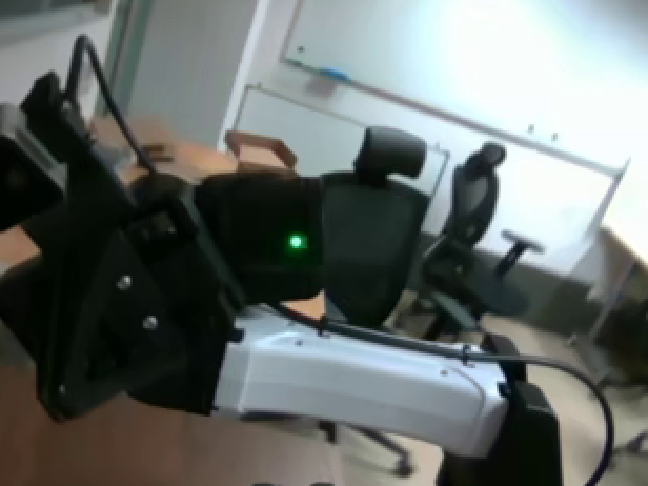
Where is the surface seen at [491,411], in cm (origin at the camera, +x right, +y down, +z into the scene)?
(10.1, 10.3, 41.8)

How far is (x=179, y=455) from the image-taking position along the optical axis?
3.246 ft

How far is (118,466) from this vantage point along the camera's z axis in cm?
92.2

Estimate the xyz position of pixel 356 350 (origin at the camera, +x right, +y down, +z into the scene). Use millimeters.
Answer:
(19, 65, 415)

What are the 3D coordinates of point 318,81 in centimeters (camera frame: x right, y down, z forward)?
(-3.7, -91.8, 394.6)

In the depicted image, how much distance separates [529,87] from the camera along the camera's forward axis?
13.040 feet

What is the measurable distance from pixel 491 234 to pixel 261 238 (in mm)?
4032

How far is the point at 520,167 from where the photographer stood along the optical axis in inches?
161.71

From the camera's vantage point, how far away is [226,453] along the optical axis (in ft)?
3.367

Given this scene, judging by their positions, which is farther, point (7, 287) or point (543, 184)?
point (543, 184)

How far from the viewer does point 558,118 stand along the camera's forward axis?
4034 mm

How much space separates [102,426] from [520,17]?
351.8 centimetres

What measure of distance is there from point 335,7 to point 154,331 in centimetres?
378.1

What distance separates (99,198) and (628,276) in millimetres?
4461

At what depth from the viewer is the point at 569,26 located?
3.860m

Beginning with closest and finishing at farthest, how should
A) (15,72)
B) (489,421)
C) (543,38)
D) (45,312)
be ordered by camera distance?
(45,312), (489,421), (15,72), (543,38)

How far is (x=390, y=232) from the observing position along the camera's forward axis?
2309 mm

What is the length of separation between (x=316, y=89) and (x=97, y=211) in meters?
3.765

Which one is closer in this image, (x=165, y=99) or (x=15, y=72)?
(x=15, y=72)

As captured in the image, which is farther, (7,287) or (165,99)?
(165,99)

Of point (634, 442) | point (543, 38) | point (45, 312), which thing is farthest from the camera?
point (543, 38)

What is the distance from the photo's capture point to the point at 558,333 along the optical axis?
4.454 metres

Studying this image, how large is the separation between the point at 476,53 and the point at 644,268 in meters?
1.537
